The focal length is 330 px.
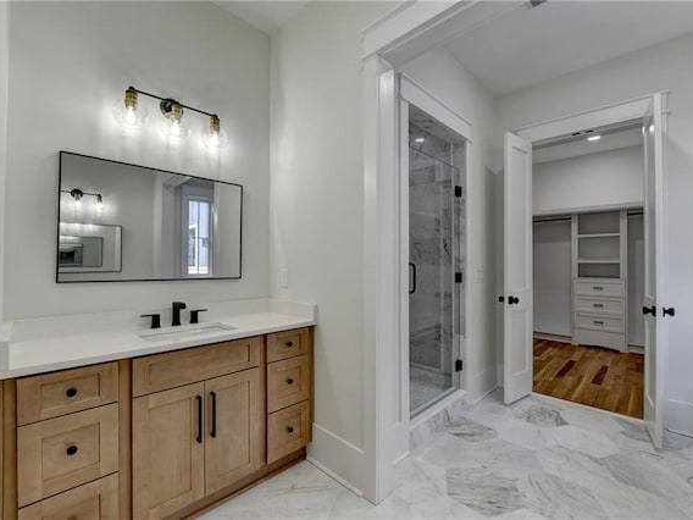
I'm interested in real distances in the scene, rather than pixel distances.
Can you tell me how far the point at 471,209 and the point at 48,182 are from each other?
2894 millimetres

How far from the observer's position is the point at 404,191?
7.22 ft

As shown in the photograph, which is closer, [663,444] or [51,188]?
[51,188]

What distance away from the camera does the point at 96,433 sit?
1.36 meters

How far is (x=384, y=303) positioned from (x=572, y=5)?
240 cm

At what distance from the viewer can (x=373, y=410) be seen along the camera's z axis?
5.70 ft

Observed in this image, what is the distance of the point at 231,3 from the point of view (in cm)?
224

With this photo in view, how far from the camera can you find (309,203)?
7.08 feet

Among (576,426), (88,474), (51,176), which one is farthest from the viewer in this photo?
(576,426)

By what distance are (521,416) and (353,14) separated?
310cm

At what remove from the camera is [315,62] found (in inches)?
83.6

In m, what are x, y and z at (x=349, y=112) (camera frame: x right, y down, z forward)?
(0.02, -0.83, 1.89)

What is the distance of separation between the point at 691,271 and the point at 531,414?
162cm

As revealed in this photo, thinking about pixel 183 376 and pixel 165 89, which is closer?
pixel 183 376

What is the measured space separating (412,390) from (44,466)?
7.82 ft

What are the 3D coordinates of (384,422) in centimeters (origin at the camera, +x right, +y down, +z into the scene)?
(21, 86, 177)

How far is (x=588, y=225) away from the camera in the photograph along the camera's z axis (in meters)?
5.00

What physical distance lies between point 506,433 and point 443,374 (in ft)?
2.41

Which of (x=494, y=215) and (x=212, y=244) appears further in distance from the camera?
(x=494, y=215)

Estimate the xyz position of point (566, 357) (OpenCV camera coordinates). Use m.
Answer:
(2.86, 1.25, 4.24)

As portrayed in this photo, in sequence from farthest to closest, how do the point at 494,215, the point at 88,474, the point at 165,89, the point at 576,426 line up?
the point at 494,215
the point at 576,426
the point at 165,89
the point at 88,474

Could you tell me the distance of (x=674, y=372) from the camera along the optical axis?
2485 millimetres

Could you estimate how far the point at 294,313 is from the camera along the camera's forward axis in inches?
87.8
